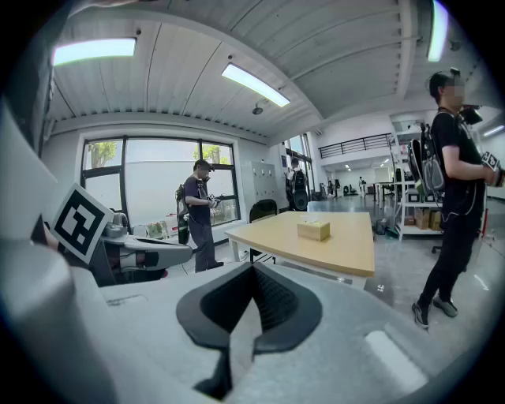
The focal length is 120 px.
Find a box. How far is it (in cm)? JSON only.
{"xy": [312, 230], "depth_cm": 59.1}
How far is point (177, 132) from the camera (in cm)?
194.8
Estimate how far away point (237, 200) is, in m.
3.179
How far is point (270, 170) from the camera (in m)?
3.007
